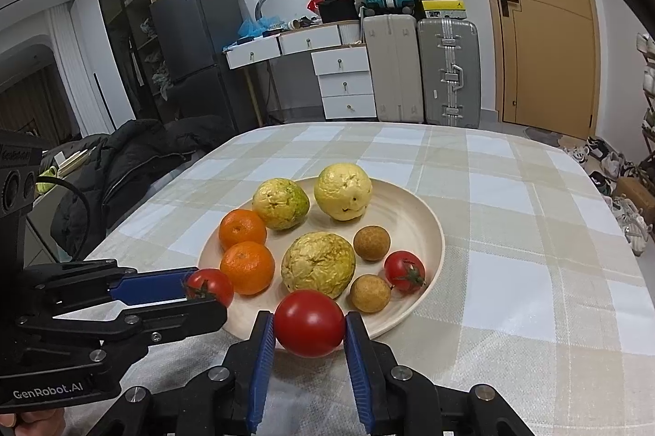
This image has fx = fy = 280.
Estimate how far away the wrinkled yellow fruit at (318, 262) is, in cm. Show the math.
Real size ≈ 5.0 cm
Endpoints: (283, 257), (355, 269)
Apparent size = √((355 − 283)² + (269 − 257)²) = 73 px
Depth = focal length × real size / apparent size = 280 × 5.0 / 73 = 19.2 cm
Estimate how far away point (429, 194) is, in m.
0.29
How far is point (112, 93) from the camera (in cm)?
251.0
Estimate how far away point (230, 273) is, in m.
0.21
